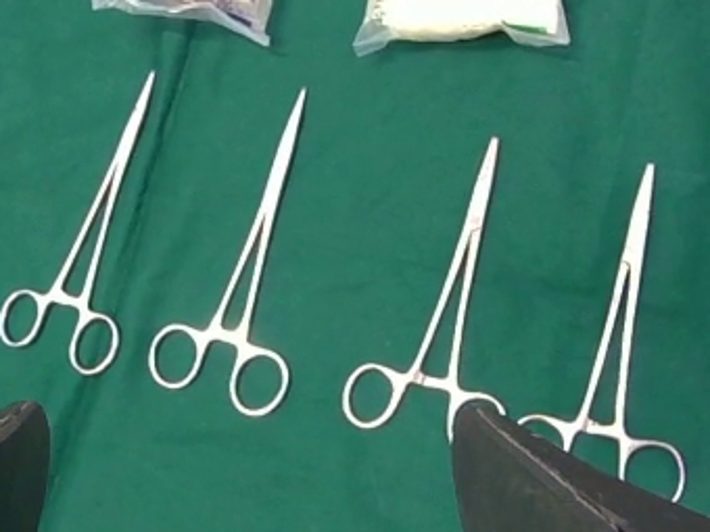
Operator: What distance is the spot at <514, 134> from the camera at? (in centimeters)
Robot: Somewhere near 37.6 cm.
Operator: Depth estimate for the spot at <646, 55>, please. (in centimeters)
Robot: I'd say 37.1 cm.
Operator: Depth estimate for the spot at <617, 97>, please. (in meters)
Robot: 0.370 m from the camera.
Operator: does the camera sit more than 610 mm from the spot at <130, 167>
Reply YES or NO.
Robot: NO
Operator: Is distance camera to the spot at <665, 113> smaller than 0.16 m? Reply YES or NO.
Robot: NO
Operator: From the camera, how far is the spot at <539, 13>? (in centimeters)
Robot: Roughly 36.9 cm from the viewpoint.
